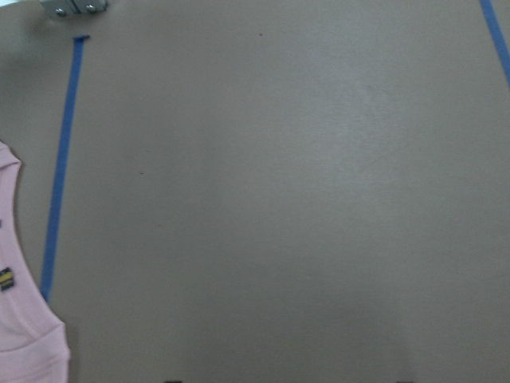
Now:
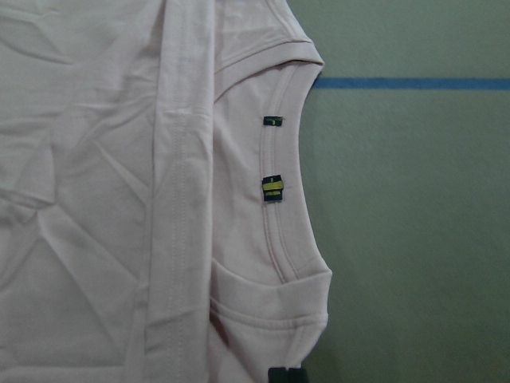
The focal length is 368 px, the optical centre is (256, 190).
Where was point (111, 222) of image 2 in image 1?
out of view
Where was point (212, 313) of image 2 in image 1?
out of view
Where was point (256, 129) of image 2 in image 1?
out of view
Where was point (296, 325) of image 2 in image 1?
moved
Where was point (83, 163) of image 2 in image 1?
out of view
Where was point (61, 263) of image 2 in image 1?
out of view
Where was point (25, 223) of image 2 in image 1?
out of view
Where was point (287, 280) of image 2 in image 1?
moved
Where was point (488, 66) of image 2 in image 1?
out of view
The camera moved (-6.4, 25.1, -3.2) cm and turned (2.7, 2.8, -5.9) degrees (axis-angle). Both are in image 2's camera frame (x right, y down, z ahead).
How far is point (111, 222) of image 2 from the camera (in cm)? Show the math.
In image 1: out of view, so can't triangulate
Depth: about 23.4 cm
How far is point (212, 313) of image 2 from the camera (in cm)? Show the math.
In image 1: out of view, so can't triangulate
Depth: about 20.4 cm
